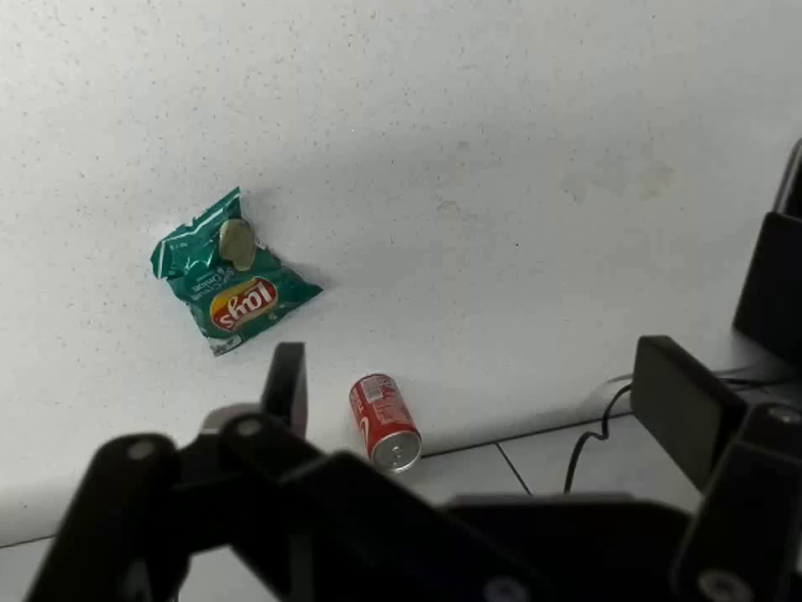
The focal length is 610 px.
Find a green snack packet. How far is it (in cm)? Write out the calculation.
Pixel: (239, 291)
Edges: (193, 221), (271, 326)
Size in pixels = √((271 - 193)² + (326 - 221)²) = 131 px
True size ≈ 12.4 cm
Depth = focal length · true size / size in pixels = 610 · 12.4 / 131 = 57.7 cm
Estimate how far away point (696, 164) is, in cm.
67.0
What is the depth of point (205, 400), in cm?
65.6
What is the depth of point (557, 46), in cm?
57.0
